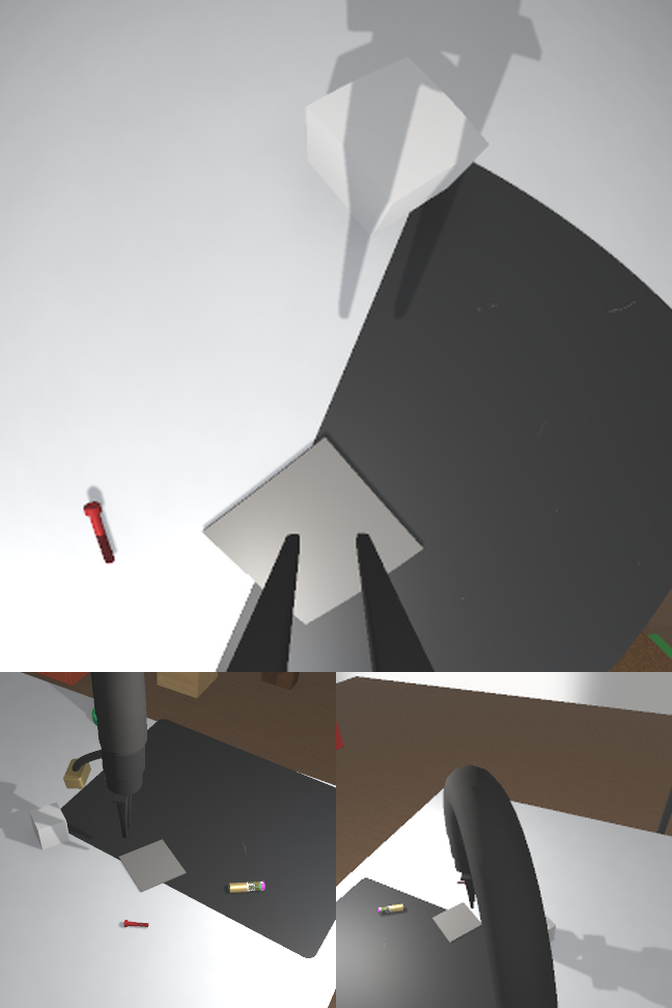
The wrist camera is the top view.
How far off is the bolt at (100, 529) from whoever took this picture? ~183 millimetres.
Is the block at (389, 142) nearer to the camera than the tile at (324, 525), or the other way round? The block.
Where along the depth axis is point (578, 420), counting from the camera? ~208 millimetres.
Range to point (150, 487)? ~194 millimetres.
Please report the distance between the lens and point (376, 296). ~200 millimetres.
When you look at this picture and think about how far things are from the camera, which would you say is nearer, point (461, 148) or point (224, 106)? Point (461, 148).
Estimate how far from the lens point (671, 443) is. ~215 millimetres.
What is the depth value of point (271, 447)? ~198 millimetres.
